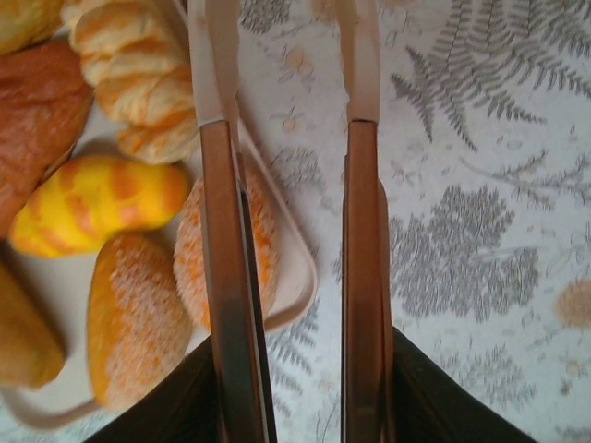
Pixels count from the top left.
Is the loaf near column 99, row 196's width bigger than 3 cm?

Yes

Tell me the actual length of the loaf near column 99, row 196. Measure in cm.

Around 12.2 cm, longest side.

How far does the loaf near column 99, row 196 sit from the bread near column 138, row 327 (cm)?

Straight line: 8.4 cm.

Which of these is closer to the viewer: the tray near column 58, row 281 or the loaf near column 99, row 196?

Should be the loaf.

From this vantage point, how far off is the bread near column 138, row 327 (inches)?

Close to 8.0 in.

